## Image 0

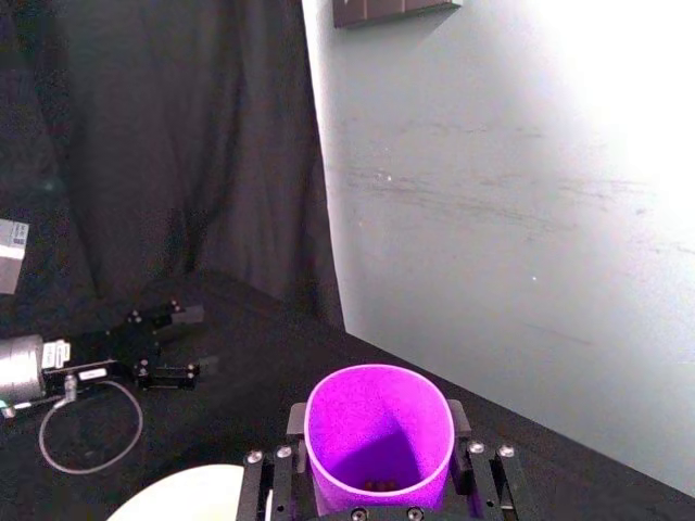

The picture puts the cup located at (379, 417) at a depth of 164mm.
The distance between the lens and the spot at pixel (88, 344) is 408mm.
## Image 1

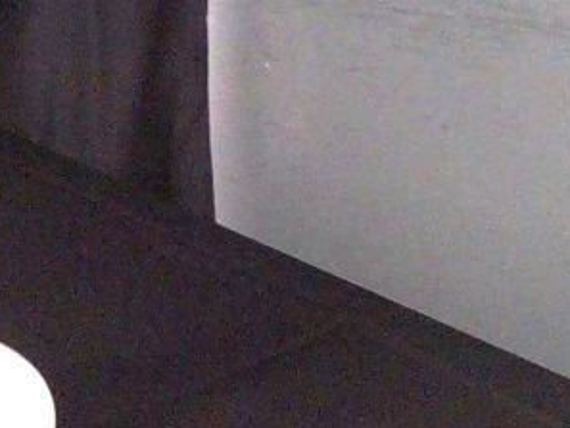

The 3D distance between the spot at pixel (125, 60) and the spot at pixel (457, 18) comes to 388mm.
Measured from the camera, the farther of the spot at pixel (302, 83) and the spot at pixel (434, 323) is the spot at pixel (302, 83).
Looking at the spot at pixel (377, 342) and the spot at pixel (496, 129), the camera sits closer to the spot at pixel (377, 342).
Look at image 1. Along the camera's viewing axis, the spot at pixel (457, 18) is 743mm out.
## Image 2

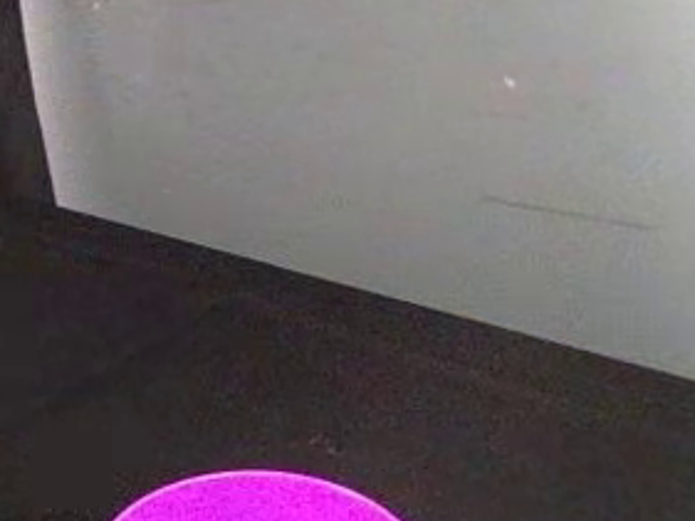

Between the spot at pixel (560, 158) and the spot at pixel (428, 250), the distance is 131mm.
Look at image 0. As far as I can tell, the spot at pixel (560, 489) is 382mm from the camera.
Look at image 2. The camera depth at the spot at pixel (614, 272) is 720mm.
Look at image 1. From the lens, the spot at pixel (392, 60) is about 798mm away.
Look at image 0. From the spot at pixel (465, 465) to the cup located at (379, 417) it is 38mm.
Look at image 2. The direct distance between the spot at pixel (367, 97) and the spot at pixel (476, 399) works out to 427mm.
